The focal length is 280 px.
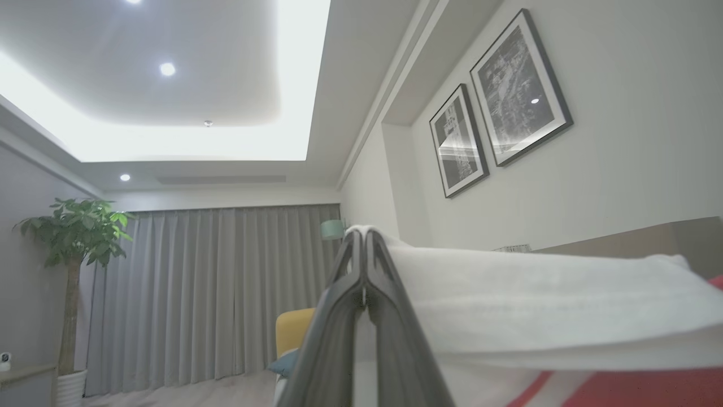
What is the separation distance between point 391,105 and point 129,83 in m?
2.02

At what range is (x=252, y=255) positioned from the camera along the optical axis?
364.6 centimetres

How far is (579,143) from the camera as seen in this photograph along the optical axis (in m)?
1.06

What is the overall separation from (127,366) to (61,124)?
8.414 ft

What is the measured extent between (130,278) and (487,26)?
425.6 centimetres

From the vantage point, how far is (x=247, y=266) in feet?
11.76

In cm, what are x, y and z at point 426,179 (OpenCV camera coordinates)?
(52.1, -29.6, 223.1)

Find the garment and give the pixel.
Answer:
(536, 305)

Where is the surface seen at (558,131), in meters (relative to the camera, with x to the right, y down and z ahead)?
(0.820, -0.351, 1.128)

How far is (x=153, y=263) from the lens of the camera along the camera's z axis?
3.31m

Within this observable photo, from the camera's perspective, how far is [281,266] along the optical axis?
370.4cm

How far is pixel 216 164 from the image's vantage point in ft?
10.59

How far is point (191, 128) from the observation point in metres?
2.63

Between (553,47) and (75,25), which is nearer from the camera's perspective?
(553,47)

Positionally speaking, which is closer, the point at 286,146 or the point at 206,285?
the point at 286,146

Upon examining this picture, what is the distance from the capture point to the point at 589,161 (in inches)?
40.59

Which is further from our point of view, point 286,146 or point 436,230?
point 286,146

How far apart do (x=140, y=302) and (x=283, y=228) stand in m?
1.86
